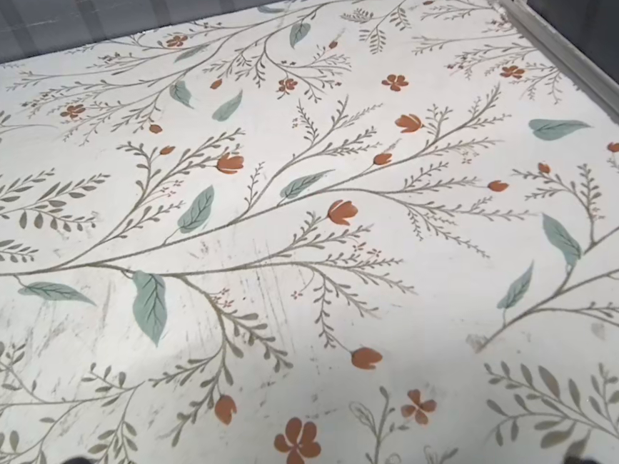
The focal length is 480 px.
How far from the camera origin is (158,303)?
0.236 m

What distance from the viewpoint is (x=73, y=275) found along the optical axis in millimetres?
253

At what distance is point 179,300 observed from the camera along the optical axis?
0.774ft

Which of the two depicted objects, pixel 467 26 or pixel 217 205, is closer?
pixel 217 205

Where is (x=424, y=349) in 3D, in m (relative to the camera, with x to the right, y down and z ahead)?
(0.050, 0.046, 0.205)

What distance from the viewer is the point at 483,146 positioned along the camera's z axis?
28.0 cm

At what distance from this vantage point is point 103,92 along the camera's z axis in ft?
1.170

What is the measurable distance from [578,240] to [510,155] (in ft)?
0.209

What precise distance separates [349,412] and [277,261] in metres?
0.080

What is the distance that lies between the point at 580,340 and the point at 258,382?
0.138 m

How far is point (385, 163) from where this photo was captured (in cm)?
28.0

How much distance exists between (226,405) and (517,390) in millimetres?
117

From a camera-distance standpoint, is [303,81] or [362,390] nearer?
[362,390]

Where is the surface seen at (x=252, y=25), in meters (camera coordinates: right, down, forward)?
(-0.047, -0.163, 0.402)

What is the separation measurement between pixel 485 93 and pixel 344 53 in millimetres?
110

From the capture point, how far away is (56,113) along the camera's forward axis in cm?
34.5

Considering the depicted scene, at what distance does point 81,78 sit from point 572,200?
0.349 meters

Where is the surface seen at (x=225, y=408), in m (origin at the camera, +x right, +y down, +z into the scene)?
(-0.033, 0.066, 0.200)

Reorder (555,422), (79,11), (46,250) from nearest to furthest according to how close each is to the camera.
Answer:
(555,422) → (46,250) → (79,11)

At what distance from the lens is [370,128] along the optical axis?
0.301 metres

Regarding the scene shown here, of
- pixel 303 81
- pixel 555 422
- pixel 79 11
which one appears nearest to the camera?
pixel 555 422

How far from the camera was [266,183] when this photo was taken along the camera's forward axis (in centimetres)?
28.0
